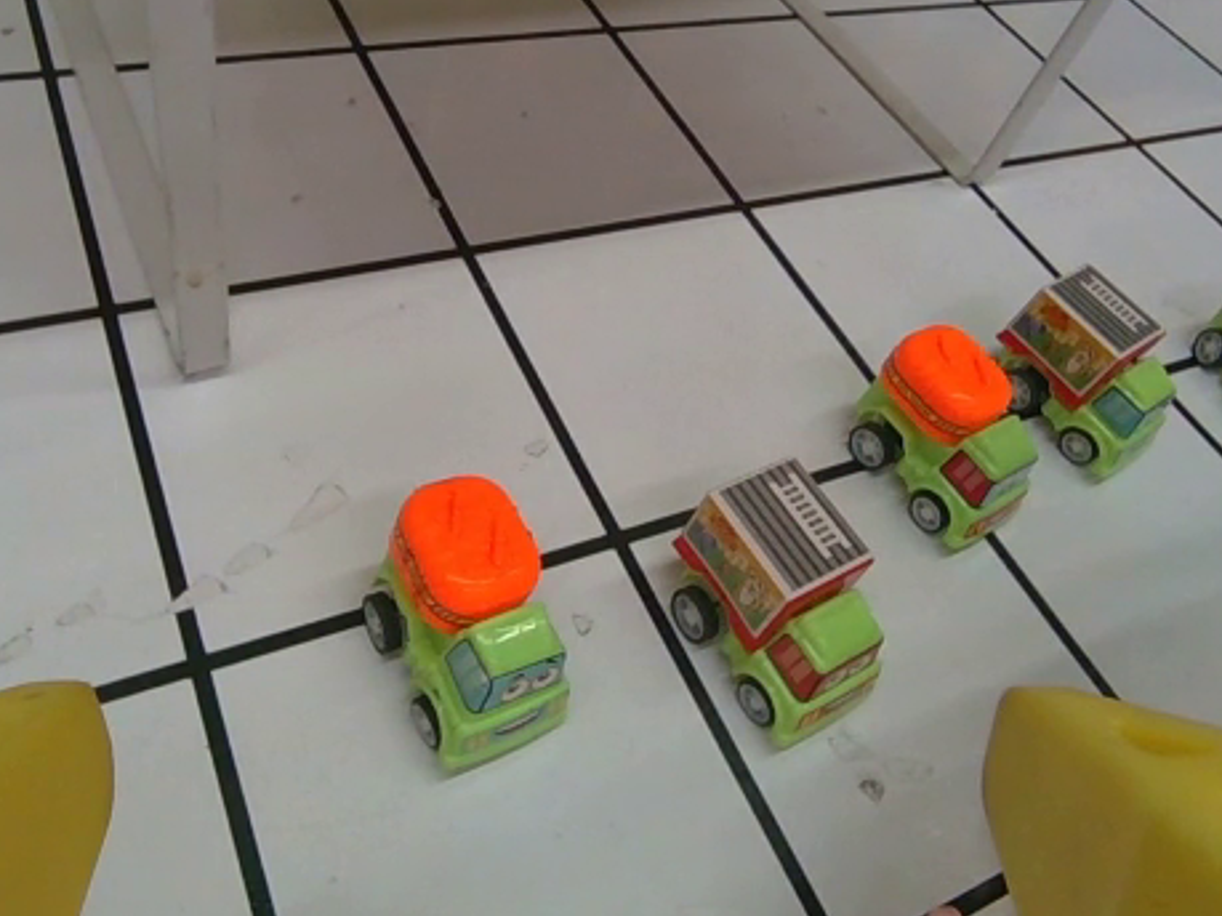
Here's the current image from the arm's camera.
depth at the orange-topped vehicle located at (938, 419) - 26 centimeters
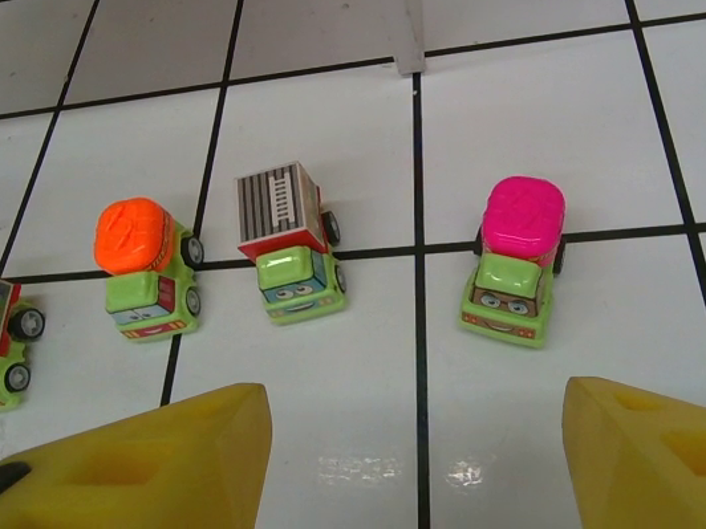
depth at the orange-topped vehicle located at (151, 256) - 19 centimeters
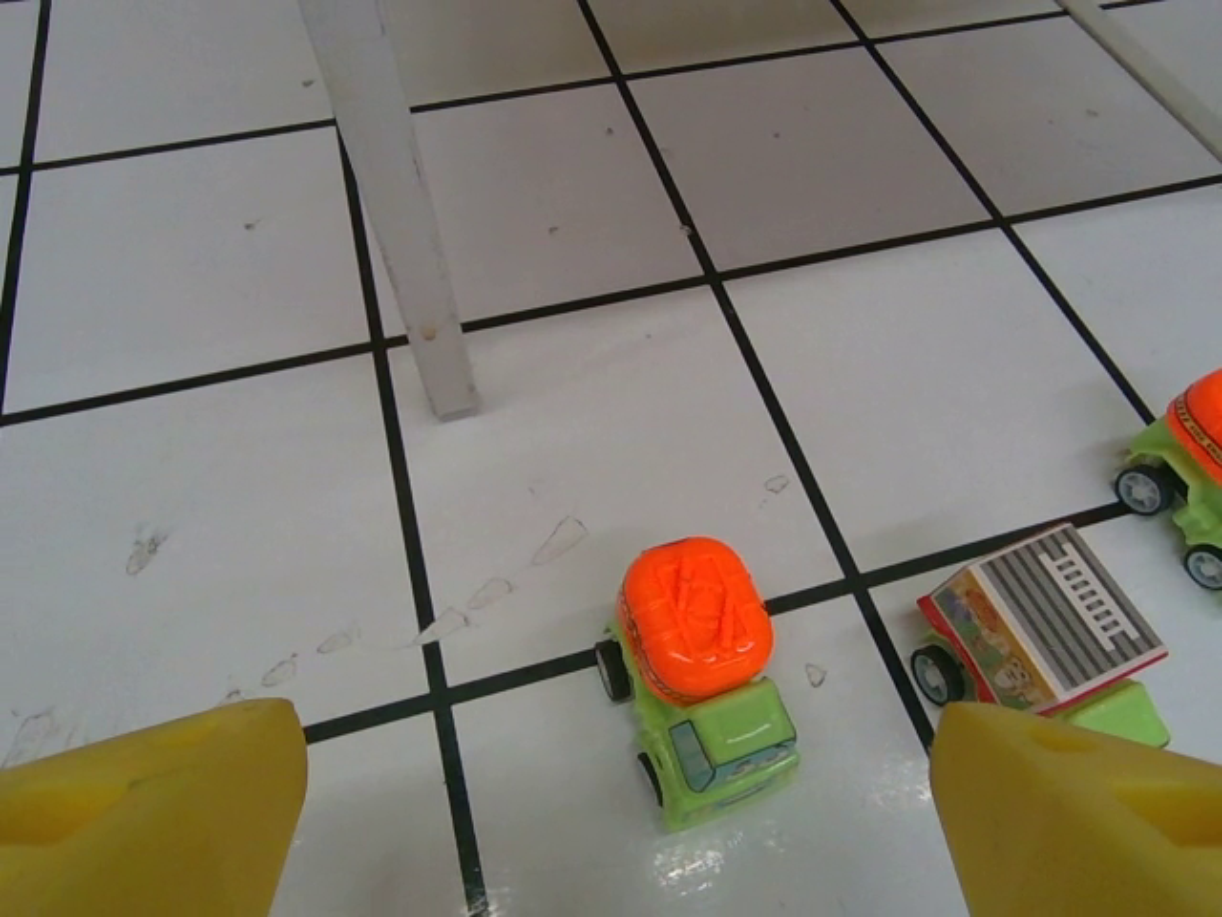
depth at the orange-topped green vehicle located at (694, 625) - 14 centimeters
